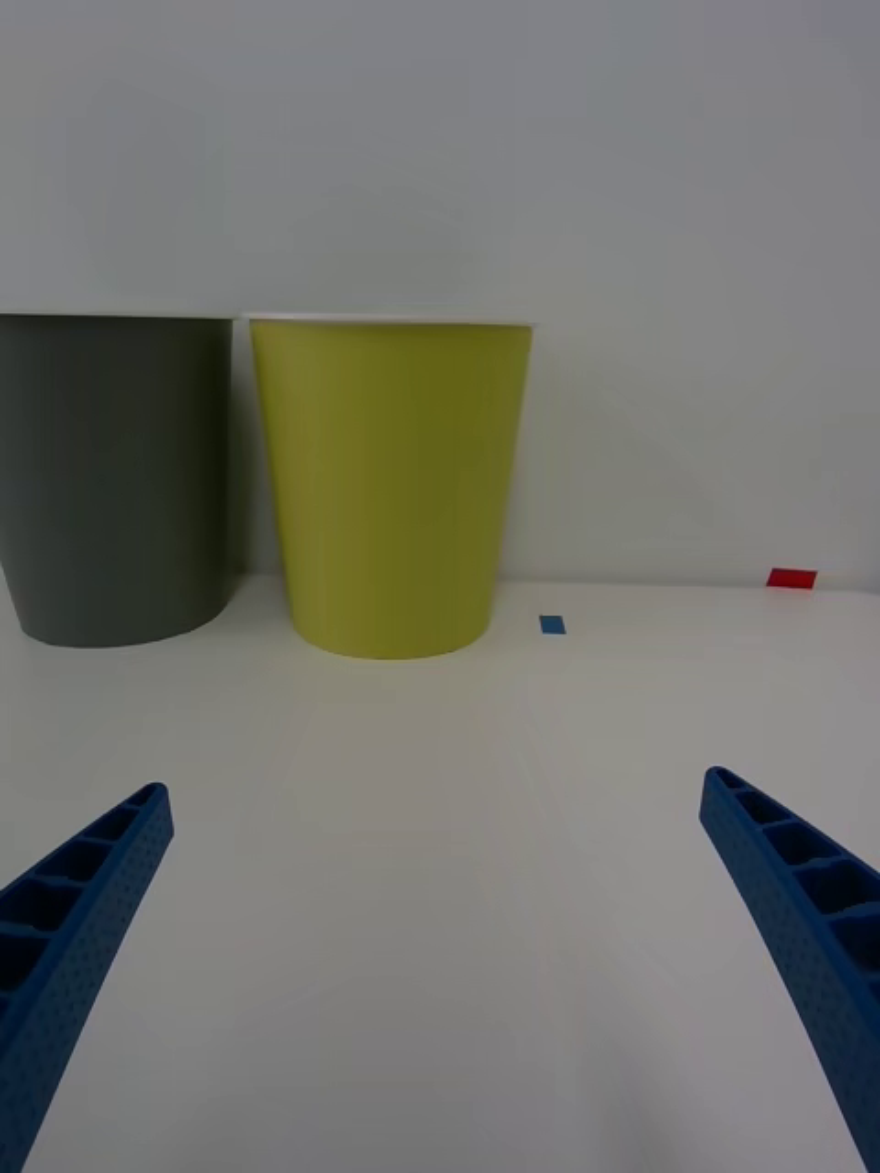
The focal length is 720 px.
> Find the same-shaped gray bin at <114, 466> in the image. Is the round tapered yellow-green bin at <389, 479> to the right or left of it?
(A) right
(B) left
(A) right
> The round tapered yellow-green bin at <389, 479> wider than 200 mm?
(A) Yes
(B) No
(B) No
